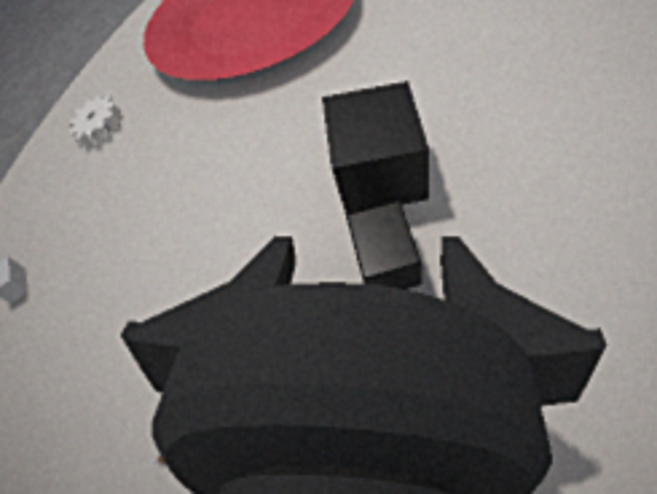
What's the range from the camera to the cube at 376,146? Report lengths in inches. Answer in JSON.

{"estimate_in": 8.0}

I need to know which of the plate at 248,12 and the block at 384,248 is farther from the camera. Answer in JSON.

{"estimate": "plate"}

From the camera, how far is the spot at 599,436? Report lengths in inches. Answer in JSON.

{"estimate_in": 6.7}

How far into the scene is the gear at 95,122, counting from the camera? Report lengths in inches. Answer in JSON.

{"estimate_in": 11.7}

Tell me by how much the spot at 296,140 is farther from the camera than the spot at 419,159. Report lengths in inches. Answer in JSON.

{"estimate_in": 2.7}

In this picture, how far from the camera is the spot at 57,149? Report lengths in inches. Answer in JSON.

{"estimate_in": 12.3}

